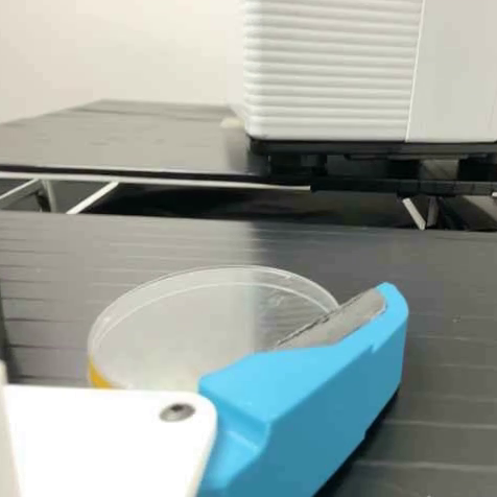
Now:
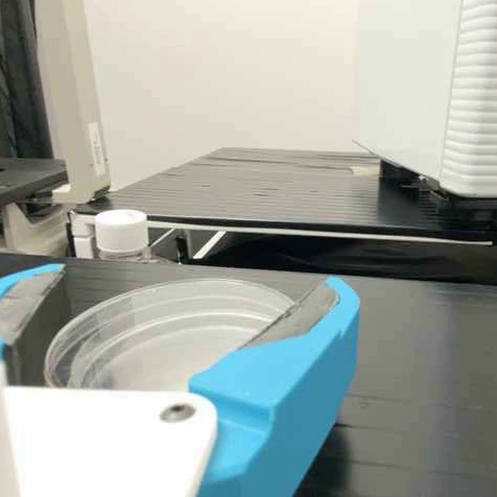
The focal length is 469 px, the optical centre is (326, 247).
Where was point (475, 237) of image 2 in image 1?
[294, 181]
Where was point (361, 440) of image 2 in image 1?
out of view
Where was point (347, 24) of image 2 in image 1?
out of view
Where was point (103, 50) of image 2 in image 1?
out of view
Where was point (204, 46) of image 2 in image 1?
out of view
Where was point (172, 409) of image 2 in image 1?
on the gripper
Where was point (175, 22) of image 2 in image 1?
out of view
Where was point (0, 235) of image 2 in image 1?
out of view
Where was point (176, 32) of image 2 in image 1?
out of view
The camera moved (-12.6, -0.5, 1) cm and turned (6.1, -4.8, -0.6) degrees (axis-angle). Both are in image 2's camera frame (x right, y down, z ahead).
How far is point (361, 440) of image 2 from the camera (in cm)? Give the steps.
Same point in image 1: out of view, so can't triangulate
Depth ~ 15.6 cm
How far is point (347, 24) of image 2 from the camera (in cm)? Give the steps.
Same point in image 1: out of view, so can't triangulate
Depth ~ 99.6 cm
